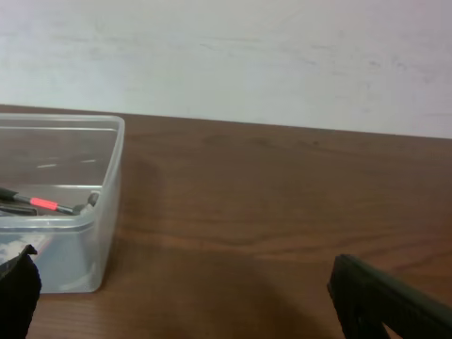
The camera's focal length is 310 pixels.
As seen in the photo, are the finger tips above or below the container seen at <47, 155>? The finger tips appear below the container seen at <47, 155> in the photo.
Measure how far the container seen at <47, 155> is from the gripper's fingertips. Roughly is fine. I'd put it at 326 mm.
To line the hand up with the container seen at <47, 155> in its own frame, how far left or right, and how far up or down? You'd move 166 mm to the left and 70 mm down.
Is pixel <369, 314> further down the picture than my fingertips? Yes.
